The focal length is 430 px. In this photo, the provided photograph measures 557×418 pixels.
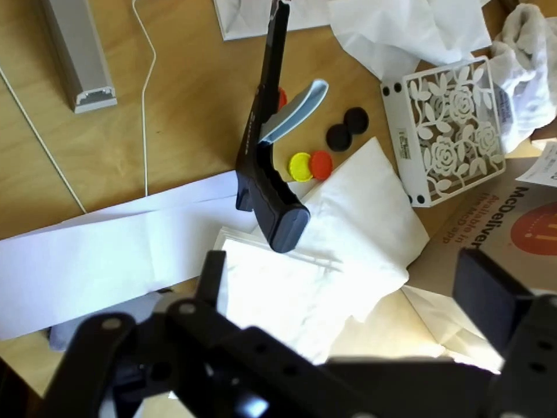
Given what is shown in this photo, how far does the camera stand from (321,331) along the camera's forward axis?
472 mm

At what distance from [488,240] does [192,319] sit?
1.590ft

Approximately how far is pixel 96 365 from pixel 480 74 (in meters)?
0.579

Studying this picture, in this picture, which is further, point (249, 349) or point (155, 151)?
point (155, 151)

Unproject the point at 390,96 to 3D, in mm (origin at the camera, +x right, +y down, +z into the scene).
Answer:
(130, -131, 500)

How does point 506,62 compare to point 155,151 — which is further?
point 506,62

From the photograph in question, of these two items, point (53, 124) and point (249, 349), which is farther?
point (53, 124)

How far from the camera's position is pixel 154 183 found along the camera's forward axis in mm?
393

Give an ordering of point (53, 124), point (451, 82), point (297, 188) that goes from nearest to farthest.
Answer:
point (53, 124) → point (297, 188) → point (451, 82)

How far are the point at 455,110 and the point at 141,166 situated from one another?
0.377m

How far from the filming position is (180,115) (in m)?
0.401

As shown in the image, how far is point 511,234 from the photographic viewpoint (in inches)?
19.76

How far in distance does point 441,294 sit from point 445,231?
107mm

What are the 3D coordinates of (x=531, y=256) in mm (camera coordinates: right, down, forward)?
(269, 51, 462)

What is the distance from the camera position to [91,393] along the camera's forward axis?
0.275 ft

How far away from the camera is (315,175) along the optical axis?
1.523ft

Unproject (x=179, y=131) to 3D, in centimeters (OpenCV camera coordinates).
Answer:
(-9.4, -7.4, 40.2)

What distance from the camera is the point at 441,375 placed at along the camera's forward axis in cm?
9.3

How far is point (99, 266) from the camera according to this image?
362mm

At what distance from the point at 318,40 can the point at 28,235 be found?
345 mm

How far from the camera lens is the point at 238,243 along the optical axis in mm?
412

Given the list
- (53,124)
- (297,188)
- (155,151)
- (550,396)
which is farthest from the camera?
(297,188)
